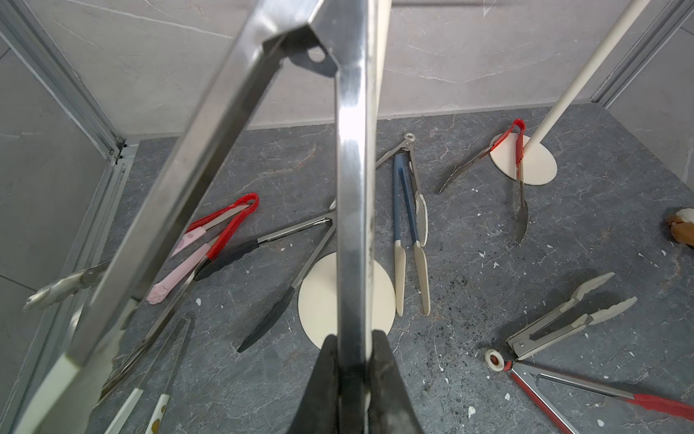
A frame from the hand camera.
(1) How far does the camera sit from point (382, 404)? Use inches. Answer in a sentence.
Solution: The estimated depth of point (382, 404) from the camera is 2.6 inches.
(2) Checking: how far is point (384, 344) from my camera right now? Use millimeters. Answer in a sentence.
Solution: The distance between the lens and point (384, 344) is 89 millimeters.
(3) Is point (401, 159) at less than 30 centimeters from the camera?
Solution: Nope.
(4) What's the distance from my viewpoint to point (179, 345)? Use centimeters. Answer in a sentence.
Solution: Relative to the camera, point (179, 345) sits at a depth of 37.3 centimeters.
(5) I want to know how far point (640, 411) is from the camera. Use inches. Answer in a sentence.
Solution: From the viewpoint of this photo, point (640, 411) is 14.0 inches away.
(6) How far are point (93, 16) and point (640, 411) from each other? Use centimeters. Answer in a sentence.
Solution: As the crow flies, point (93, 16) to point (640, 411) is 91.5 centimeters.
